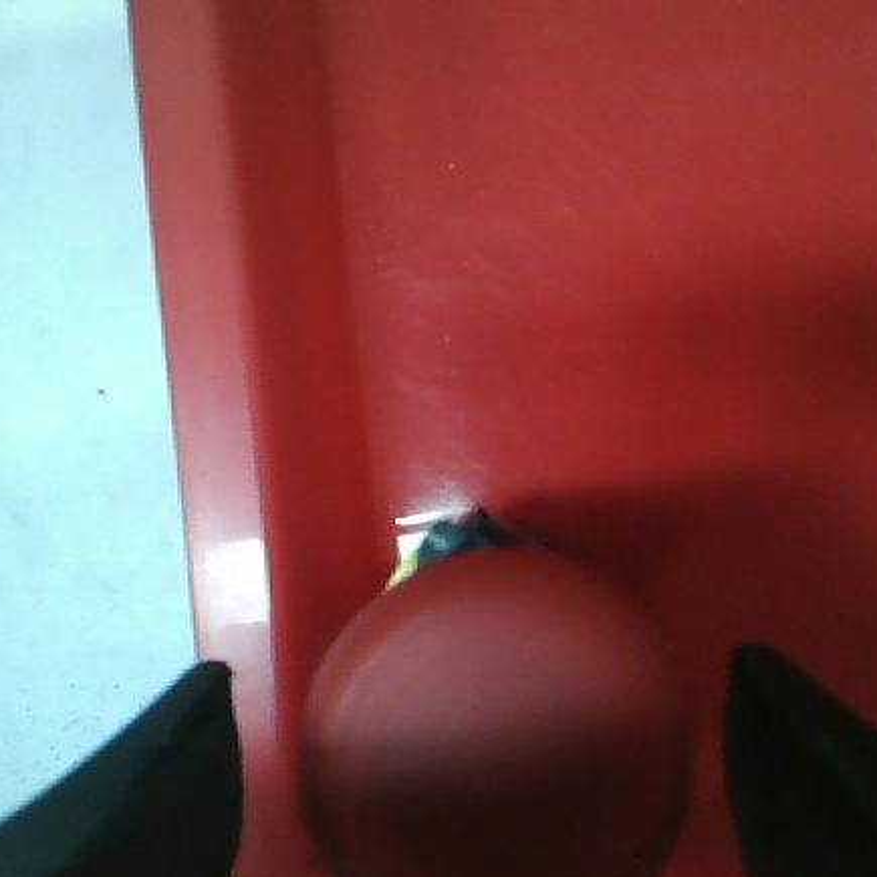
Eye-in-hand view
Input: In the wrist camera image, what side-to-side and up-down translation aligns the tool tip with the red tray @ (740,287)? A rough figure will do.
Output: Right: 4 cm, up: 4 cm.
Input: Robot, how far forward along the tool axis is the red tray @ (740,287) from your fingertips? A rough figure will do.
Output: About 7 cm.
